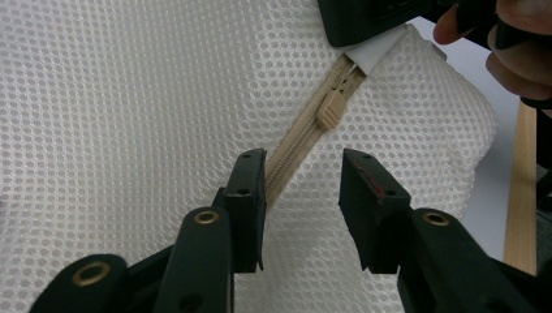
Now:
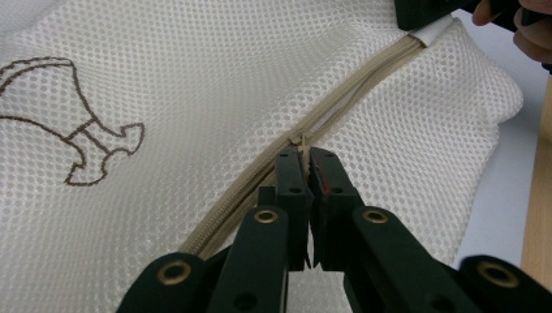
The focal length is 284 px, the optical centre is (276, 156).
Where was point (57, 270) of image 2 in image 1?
out of view
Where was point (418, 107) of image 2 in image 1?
hidden
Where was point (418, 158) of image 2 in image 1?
hidden
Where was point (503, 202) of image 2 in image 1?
hidden
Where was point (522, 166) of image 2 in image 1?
[494, 206]
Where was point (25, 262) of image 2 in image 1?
out of view
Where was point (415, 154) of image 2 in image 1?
hidden
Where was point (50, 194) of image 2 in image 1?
out of view
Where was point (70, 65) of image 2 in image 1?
out of view
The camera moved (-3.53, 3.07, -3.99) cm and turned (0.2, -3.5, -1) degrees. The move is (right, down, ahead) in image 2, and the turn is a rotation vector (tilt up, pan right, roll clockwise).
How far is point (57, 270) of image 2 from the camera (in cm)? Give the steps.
In image 1: out of view, so can't triangulate
Depth ≈ 11.1 cm
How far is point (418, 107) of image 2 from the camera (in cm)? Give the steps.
In image 1: hidden, so can't triangulate
Depth ≈ 17.0 cm
